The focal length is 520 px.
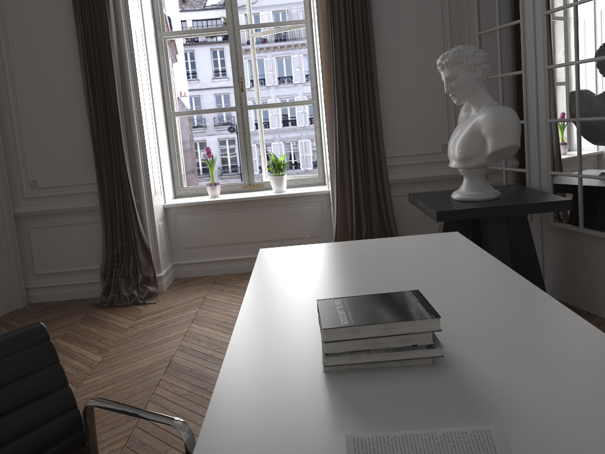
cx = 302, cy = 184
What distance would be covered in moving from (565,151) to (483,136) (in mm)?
650

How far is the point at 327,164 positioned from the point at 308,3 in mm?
1517

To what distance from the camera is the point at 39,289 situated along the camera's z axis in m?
4.38

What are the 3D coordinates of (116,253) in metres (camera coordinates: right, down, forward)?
(-1.52, 0.56, 4.25)

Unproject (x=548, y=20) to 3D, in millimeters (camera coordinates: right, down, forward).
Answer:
(1520, -1010, 3226)

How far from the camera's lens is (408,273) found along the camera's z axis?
5.90ft

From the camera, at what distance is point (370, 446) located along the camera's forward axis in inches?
28.8

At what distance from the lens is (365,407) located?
99cm

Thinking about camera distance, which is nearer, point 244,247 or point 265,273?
point 265,273

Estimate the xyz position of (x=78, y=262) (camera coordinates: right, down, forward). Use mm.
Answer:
(-1878, 650, 4375)

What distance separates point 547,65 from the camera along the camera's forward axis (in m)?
3.27

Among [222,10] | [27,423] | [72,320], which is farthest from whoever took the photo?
[222,10]

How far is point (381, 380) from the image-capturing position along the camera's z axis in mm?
1088

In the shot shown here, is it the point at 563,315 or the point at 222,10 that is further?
the point at 222,10

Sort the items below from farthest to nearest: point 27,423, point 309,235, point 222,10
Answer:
1. point 222,10
2. point 309,235
3. point 27,423

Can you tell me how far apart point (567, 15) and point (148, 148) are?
3.18 metres

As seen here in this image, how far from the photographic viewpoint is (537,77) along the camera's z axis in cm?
337

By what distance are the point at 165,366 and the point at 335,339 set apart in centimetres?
213

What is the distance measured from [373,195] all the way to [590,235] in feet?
5.23

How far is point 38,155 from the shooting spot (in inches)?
168

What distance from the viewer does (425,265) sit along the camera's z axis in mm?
1878

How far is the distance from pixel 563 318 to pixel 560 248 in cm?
226
